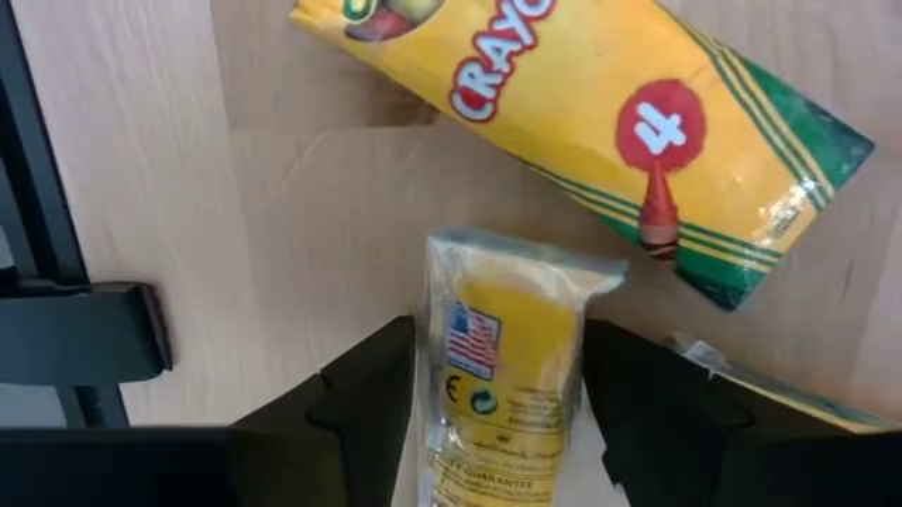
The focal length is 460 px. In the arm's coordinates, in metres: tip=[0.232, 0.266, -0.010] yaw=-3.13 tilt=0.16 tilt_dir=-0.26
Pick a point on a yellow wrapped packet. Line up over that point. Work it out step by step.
Yellow wrapped packet: at (506, 379)
Going straight down, the gripper lands at: (497, 333)
Gap right in the picture: about 0.003 m
Gap up in the picture: about 0.003 m
Picture right, in the arm's axes = (cos(yaw), sin(yaw)) = (cos(-3.13), sin(-3.13)) = (-1.000, -0.012)
Picture up, in the arm's axes = (-sin(yaw), cos(yaw)) = (0.012, -1.000)
Move = gap right * picture right + gap up * picture up = 0.003 * (-1.000, -0.012) + 0.003 * (0.012, -1.000) = (-0.003, -0.003) m
Goal = tip + move = (0.232, 0.266) + (-0.003, -0.003) = (0.229, 0.263) m
Distance to move = sqrt((-0.003)^2 + (-0.003)^2) = 0.004 m
Lined up before the move (within 0.02 m)? 0.004 < 0.02, so yes
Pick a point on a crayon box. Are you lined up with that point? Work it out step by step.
Crayon box: at (592, 128)
Going straight down, the gripper lands at: (497, 333)
Gap right in the picture: about 0.014 m
Gap up in the picture: about 0.049 m
Picture right, in the arm's axes = (cos(yaw), sin(yaw)) = (cos(-3.13), sin(-3.13)) = (-1.000, -0.012)
Picture up, in the arm's axes = (-sin(yaw), cos(yaw)) = (0.012, -1.000)
Move = gap right * picture right + gap up * picture up = 0.014 * (-1.000, -0.012) + 0.049 * (0.012, -1.000) = (-0.013, -0.049) m
Goal = tip + move = (0.232, 0.266) + (-0.013, -0.049) = (0.219, 0.217) m
Distance to move = sqrt((-0.013)^2 + (-0.049)^2) = 0.051 m
Lined up (within 0.02 m)? 0.051 >= 0.02, so no
